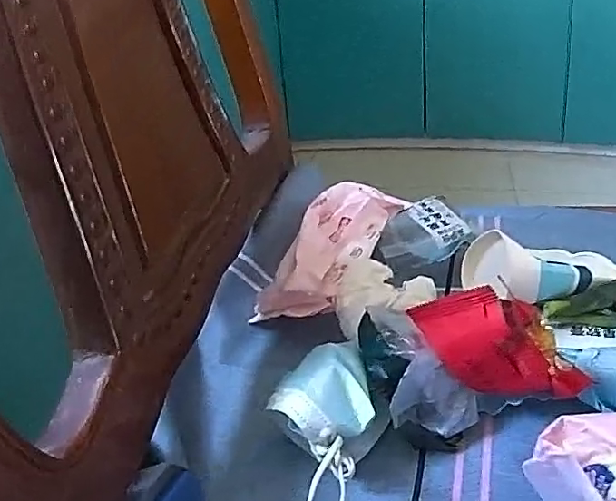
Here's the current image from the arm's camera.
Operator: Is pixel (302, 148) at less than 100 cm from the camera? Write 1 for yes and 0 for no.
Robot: 0
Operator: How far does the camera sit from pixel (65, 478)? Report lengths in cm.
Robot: Pixel (65, 478) sits about 19.3 cm away.
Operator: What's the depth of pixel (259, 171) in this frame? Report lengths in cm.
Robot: It's roughly 43.4 cm from the lens.
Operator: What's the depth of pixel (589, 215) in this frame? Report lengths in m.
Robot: It's 0.443 m away.
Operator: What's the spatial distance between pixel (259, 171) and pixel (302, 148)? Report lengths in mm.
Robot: About 1371 mm, straight-line.
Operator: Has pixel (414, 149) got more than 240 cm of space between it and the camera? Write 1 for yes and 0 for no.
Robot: 0
